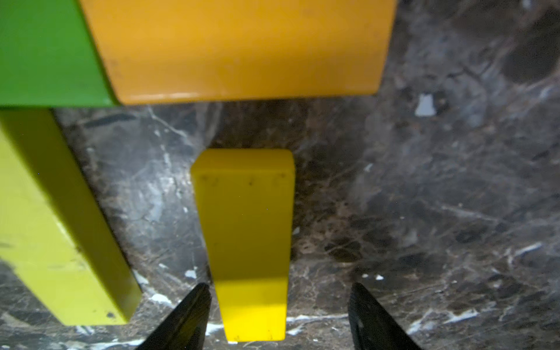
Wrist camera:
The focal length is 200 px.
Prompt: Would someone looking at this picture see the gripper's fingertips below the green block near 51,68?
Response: Yes.

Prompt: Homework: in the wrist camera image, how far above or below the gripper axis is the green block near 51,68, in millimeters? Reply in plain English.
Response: 89 mm up in the tool frame.

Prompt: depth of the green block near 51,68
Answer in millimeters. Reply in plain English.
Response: Around 42 mm.

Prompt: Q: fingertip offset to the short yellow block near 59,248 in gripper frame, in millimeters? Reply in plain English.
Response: It needs 75 mm to the left, 38 mm up and 14 mm back.

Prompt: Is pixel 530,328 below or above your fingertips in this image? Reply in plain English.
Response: Pixel 530,328 appears below the fingertips in the image.

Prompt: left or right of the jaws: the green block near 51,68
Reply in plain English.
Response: For the green block near 51,68, it's left.

